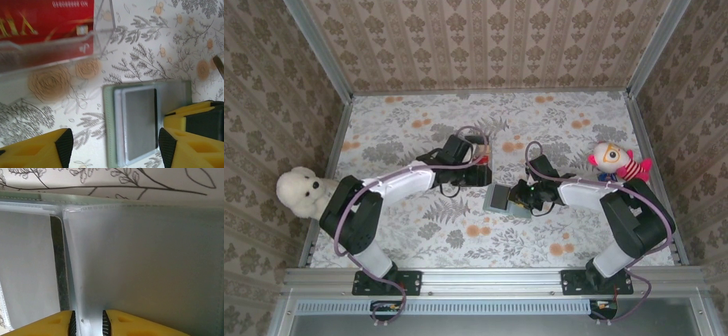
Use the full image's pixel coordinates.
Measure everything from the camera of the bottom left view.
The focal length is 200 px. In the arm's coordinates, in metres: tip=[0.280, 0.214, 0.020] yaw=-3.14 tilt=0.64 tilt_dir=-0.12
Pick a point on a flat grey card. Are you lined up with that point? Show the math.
Flat grey card: at (19, 269)
Where the gripper would land if lowered straight down: (92, 315)
Gap right in the image ≈ -0.046 m
Gap up in the image ≈ 0.013 m
Image right, in the arm's axes = (cos(yaw), sin(yaw)) = (cos(-3.14), sin(-3.14)) = (-1.000, -0.002)
Image up, in the arm's axes = (-sin(yaw), cos(yaw)) = (0.002, -1.000)
Move = gap right × image right + gap up × image up = -0.046 × (-1.000, -0.002) + 0.013 × (0.002, -1.000) = (0.046, -0.013) m
New position = tip + move = (0.280, 0.214) + (0.046, -0.013) = (0.326, 0.201) m
Length of the move = √(0.046² + (-0.013)²) = 0.048 m
Lined up (within 0.02 m)? 0.048 ≥ 0.02, so no
